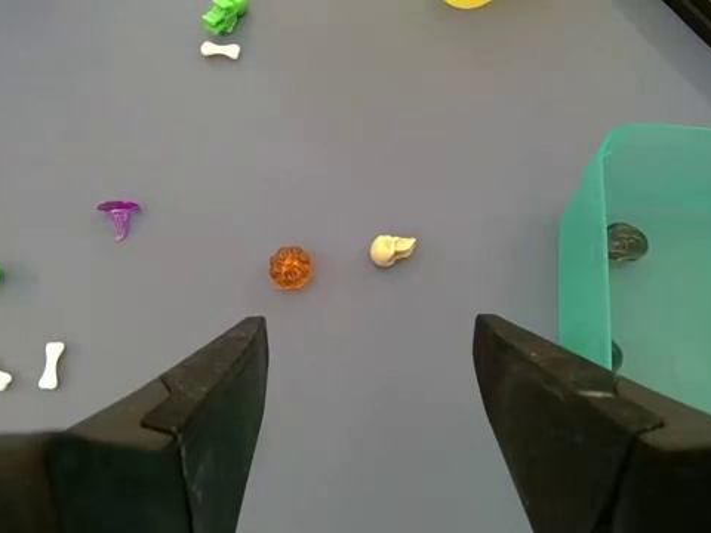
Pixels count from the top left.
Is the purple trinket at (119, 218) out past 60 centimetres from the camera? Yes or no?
no

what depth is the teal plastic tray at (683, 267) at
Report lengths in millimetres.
Around 257 millimetres.

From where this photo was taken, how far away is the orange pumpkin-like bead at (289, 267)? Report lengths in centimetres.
I'd say 25.6 centimetres.

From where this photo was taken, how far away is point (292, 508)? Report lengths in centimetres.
Depth: 22.9 centimetres.

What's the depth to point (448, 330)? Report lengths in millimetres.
I'd estimate 253 millimetres.

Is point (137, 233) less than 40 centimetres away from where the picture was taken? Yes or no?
yes

